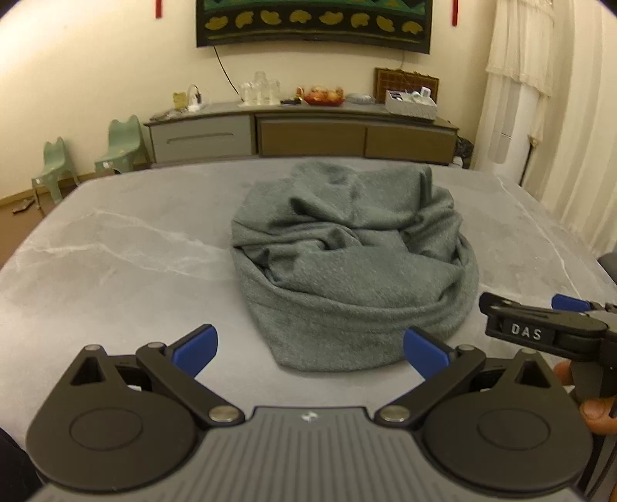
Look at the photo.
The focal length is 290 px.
Now find how far pixel 157,299 is from pixel 95,305. Measure in meters. Tell me briefly. Answer: 0.100m or so.
distance camera pixel 373,309
Measure in meters. Tell me briefly. Answer: I'd estimate 0.266m.
Of pixel 157,299 and pixel 336,278, which sits deeper in the scene? Tell me briefly. Answer: Pixel 157,299, by depth.
Relative to the camera, is pixel 119,108 nearer than pixel 344,308? Answer: no
Estimate the camera's range to pixel 461,294. Measure in meters. Tell me briefly. Answer: Estimated at 0.370m.
what's the real distance pixel 119,108 to pixel 373,309
Measure in meters. Tell me briefly. Answer: Somewhere around 2.263m.
Length of the straight line joining pixel 344,308 and pixel 336,278? Measure in meters. Tell me briefly. Answer: That's roughly 0.032m.
